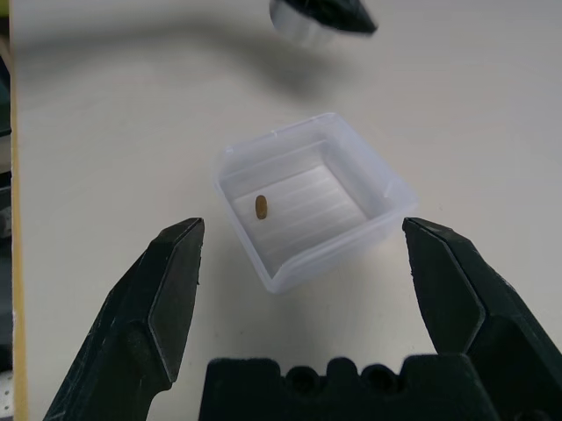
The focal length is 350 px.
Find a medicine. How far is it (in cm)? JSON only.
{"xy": [262, 206], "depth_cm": 25.9}
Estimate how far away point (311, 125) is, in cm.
28.7
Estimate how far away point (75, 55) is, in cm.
43.2
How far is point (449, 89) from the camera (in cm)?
37.5
